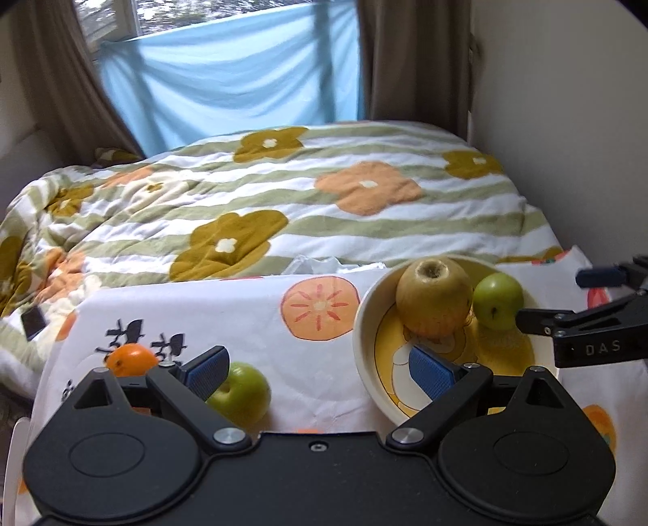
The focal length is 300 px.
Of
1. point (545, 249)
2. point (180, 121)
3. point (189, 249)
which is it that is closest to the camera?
point (545, 249)

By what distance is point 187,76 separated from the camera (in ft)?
3.692

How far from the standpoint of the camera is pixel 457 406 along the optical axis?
0.072 meters

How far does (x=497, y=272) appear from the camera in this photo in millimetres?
277

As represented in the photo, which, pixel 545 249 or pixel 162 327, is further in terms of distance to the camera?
pixel 545 249

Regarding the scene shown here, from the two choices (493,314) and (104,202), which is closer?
(493,314)

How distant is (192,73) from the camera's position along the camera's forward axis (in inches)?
44.18

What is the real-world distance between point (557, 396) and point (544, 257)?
0.640 m

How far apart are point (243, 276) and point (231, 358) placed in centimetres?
32.4

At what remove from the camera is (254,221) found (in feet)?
2.366

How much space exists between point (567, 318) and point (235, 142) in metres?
1.197

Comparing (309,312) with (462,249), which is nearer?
(309,312)

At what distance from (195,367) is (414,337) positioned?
0.210 meters

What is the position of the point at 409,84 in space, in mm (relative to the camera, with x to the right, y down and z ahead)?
(410, -886, 1107)

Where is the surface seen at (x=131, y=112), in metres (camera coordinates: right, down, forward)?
(-1.001, -0.900, 1.189)

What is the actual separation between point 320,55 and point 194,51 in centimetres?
61.5

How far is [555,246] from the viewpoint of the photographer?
0.543 m

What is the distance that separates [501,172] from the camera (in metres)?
0.801

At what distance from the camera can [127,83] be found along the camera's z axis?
1.069 m

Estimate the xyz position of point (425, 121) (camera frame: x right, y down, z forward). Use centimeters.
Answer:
(51.2, -76.5, 123.3)

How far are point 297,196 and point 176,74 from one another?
107.7 cm

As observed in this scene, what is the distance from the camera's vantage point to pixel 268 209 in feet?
2.460

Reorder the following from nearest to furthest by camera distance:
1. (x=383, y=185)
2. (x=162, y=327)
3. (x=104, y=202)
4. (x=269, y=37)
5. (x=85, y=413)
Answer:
(x=85, y=413), (x=162, y=327), (x=383, y=185), (x=104, y=202), (x=269, y=37)
